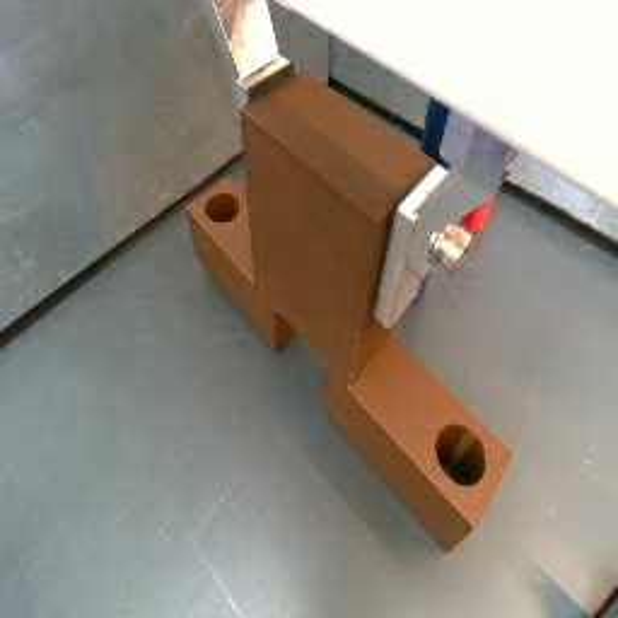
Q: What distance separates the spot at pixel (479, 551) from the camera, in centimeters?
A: About 15.9 cm from the camera.
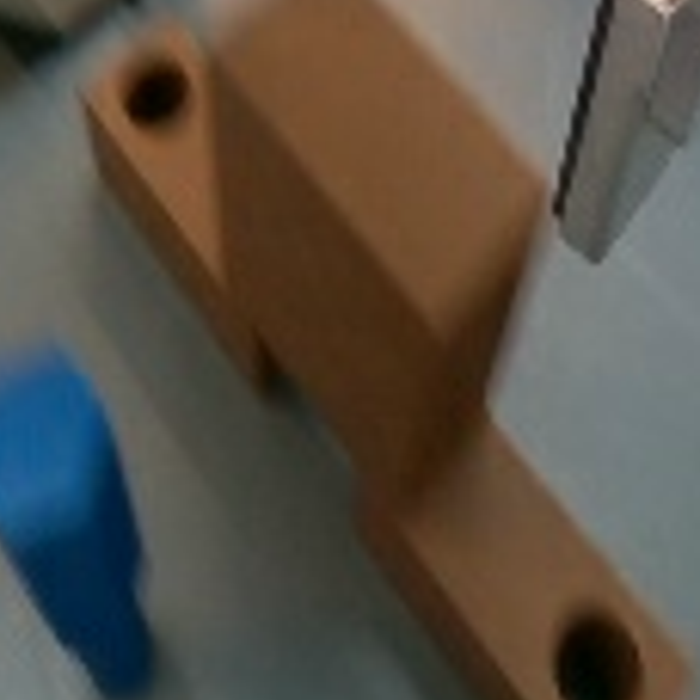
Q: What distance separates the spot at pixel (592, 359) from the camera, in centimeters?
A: About 26.5 cm from the camera.
